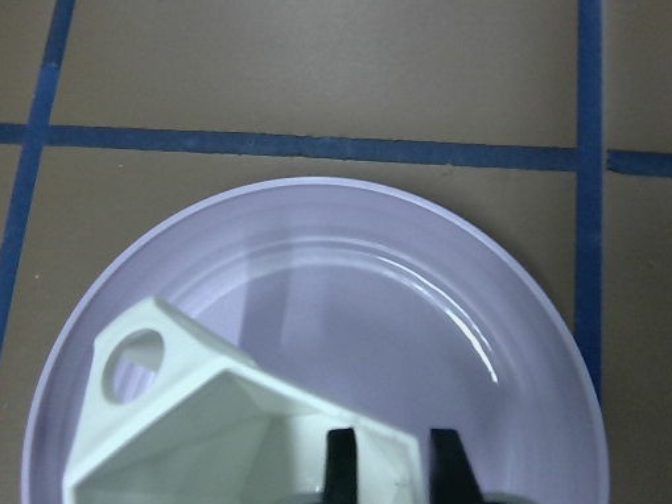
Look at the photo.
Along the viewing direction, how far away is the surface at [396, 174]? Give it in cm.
24.8

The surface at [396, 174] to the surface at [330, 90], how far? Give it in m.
0.048

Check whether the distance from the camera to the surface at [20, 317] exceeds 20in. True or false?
False

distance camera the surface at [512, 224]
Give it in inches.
9.4

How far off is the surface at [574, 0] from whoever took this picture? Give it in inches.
10.0

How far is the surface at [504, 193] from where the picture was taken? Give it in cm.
24.1

